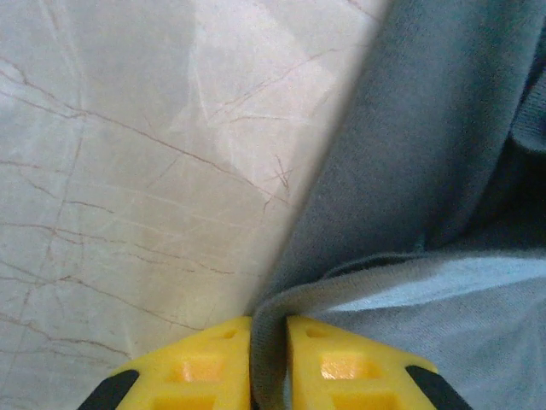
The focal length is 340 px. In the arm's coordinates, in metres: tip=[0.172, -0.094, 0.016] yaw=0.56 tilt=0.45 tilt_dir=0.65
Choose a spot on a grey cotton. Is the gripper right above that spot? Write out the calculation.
Grey cotton: at (414, 251)
Where the gripper would land: (271, 333)
Offset right in the image ~ 0.038 m
Offset up in the image ~ 0.022 m
Image right, in the arm's axes = (cos(yaw), sin(yaw)) = (cos(0.56), sin(0.56)) = (0.847, 0.531)
Image up, in the arm's axes = (-sin(yaw), cos(yaw)) = (-0.531, 0.847)
Move = offset right * image right + offset up * image up = 0.038 * (0.847, 0.531) + 0.022 * (-0.531, 0.847) = (0.021, 0.039) m
Target = tip + move = (0.172, -0.094) + (0.021, 0.039) = (0.193, -0.055) m
Length of the move = sqrt(0.021**2 + 0.039**2) = 0.044 m
Lined up (within 0.02 m)? 0.044 >= 0.02, so no
